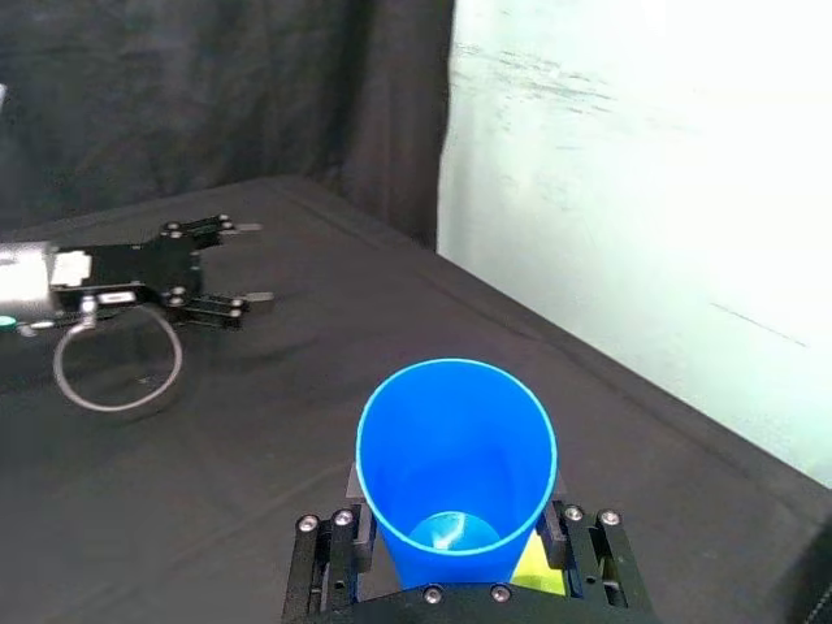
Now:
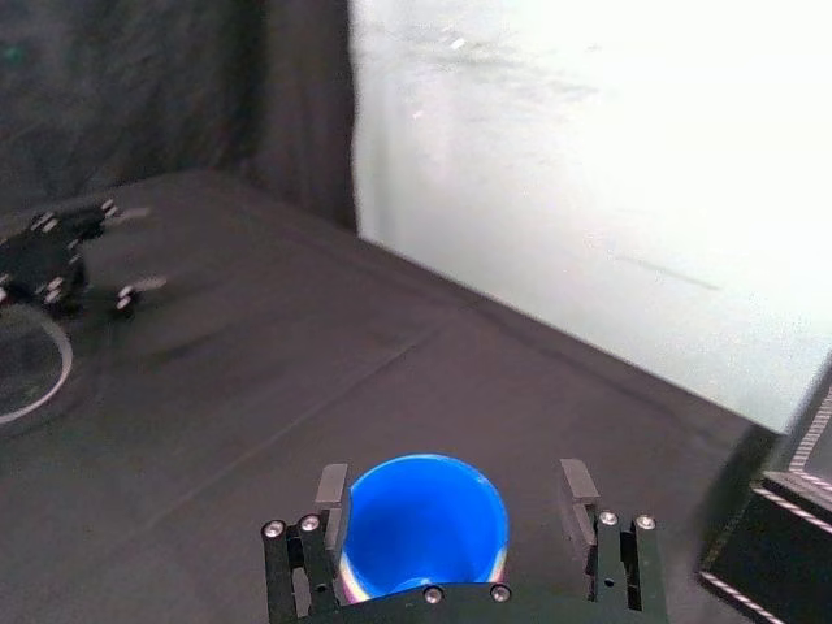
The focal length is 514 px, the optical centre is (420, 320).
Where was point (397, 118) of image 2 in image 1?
[483, 139]
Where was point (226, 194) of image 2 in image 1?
[316, 202]
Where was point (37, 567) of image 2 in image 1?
[150, 547]
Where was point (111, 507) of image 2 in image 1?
[212, 501]
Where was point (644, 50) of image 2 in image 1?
[753, 95]
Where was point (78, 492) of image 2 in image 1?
[183, 482]
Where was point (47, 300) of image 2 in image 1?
[169, 305]
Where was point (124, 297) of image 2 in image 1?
[236, 307]
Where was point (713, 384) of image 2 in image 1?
[789, 440]
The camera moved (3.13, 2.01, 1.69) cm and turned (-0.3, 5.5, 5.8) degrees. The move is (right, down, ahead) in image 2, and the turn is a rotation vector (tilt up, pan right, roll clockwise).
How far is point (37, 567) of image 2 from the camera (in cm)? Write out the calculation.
Same point in image 1: (150, 547)
Lens distortion: small
Corrected for the turn = (150, 547) rotated by (0.3, -5.5, -5.8) degrees = (111, 586)
Disparity in x = 111 - 37 = 74 px
Pixels from centre = 111 - 420 = -309 px
Depth = (focal length · move right - pixels from centre · move ahead) / disparity = (514 · 3.13 - (-309) · 1.69) / 74 = (1608.82 - (-522.21)) / 74 = 2131.03 / 74 = 28.8 cm
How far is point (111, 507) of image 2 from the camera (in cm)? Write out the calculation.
Same point in image 1: (212, 501)
Lens distortion: small
Corrected for the turn = (212, 501) rotated by (0.3, -5.5, -5.8) degrees = (173, 529)
Disparity in x = 173 - 111 = 62 px
Pixels from centre = 173 - 420 = -247 px
Depth = (focal length · move right - pixels from centre · move ahead) / disparity = (514 · 3.13 - (-247) · 1.69) / 62 = (1608.82 - (-417.43)) / 62 = 2026.25 / 62 = 32.7 cm
